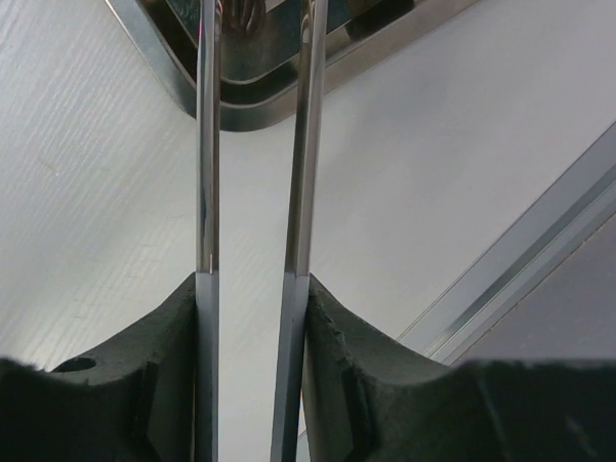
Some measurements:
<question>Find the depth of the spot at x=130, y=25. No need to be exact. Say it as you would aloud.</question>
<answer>Seventeen centimetres.</answer>
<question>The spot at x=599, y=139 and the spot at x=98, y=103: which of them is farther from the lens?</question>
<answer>The spot at x=599, y=139.</answer>
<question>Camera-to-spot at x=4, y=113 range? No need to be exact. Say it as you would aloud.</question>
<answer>Eighteen centimetres.</answer>
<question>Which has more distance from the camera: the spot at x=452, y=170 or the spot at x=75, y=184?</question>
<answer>The spot at x=452, y=170.</answer>
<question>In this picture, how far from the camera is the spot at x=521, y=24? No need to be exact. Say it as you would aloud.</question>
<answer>Twenty-one centimetres.</answer>
